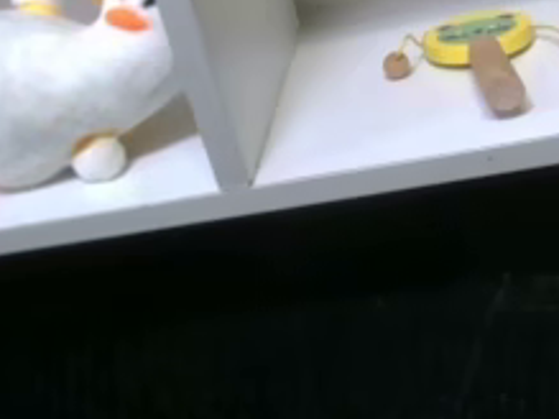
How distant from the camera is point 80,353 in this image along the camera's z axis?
421 millimetres

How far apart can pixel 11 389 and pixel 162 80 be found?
0.173 metres

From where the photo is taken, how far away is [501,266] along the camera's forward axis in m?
0.378

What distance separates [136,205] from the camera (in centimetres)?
33.7

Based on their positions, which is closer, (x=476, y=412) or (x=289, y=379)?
(x=476, y=412)

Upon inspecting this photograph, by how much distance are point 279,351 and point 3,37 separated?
0.178m

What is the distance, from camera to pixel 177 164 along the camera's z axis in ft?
1.157

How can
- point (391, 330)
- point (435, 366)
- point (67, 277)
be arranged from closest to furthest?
1. point (435, 366)
2. point (391, 330)
3. point (67, 277)

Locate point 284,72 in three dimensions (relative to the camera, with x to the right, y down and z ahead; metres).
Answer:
(0.003, -0.066, 0.401)

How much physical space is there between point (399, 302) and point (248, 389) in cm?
7.6

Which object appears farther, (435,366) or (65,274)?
(65,274)

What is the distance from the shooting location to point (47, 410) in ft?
1.302

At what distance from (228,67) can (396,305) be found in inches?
5.33

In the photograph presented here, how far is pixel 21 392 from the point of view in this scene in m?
0.412

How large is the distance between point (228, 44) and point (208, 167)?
0.051 metres

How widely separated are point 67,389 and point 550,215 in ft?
0.785

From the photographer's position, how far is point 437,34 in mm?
382

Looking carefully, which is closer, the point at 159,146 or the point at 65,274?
the point at 159,146

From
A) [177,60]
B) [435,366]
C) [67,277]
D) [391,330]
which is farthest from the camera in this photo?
[67,277]

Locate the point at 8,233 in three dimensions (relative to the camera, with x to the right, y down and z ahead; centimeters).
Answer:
(-10.8, 0.9, 35.1)

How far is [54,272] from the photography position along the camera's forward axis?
1.598 feet

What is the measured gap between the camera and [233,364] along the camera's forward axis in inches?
15.06

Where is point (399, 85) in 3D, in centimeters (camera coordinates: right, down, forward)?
(5.4, -5.5, 36.6)
